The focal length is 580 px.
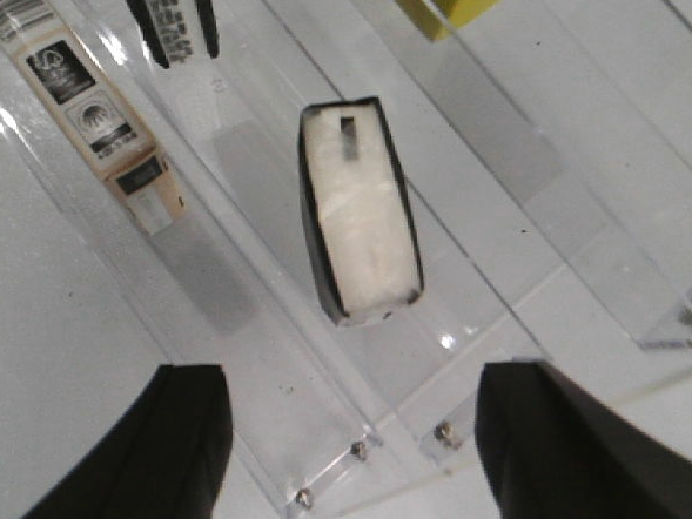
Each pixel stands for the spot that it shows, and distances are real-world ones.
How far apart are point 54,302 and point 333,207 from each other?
0.617 feet

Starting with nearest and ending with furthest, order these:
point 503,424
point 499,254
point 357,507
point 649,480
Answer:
point 649,480 → point 503,424 → point 357,507 → point 499,254

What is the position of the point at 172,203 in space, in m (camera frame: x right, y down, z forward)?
(-0.079, -0.025, 0.263)

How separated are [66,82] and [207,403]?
158 millimetres

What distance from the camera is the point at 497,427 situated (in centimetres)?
10.0

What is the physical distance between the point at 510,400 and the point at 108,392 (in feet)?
0.731

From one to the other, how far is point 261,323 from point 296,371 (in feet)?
0.096

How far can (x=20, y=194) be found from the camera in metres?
0.282

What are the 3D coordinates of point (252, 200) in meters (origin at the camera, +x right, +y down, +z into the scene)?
(-0.048, -0.031, 0.297)

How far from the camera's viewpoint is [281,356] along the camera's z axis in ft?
0.931

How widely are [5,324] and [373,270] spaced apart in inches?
8.16

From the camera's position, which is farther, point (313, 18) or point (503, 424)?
point (313, 18)

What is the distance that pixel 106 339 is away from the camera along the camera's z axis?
0.901ft

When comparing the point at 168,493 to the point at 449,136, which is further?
the point at 449,136

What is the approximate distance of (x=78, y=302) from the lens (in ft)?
0.906

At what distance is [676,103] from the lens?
354mm

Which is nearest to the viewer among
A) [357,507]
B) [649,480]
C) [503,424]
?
[649,480]

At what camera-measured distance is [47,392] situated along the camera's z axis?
0.266m

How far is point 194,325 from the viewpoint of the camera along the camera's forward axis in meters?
0.281

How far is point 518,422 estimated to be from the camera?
0.094 metres

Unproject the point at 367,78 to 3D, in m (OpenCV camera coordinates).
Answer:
(0.012, -0.102, 0.323)

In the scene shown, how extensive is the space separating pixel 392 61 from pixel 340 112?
7.51 inches

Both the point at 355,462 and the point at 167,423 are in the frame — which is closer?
the point at 167,423
